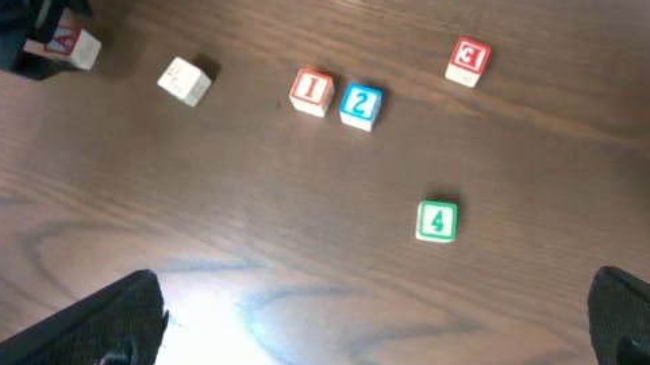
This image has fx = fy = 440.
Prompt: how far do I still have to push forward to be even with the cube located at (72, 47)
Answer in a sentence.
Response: The gripper's remaining advance to be level with the cube located at (72, 47) is 0.330 meters.

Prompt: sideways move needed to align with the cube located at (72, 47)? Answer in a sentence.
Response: The left/right displacement of the cube located at (72, 47) relative to the tool tip is 0.278 meters to the left.

